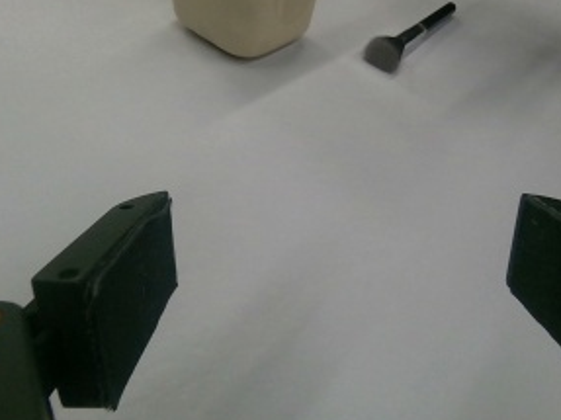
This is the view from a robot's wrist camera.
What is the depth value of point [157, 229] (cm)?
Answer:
9.0 centimetres.
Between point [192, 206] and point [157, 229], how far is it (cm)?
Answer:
That's roughly 12.0 centimetres.
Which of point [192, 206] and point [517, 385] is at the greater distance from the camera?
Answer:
Point [192, 206].
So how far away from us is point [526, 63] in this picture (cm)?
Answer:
Looks like 36.0 centimetres.
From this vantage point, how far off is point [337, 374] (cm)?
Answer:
Close to 16.6 centimetres.
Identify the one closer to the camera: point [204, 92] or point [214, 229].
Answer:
Should be point [214, 229].
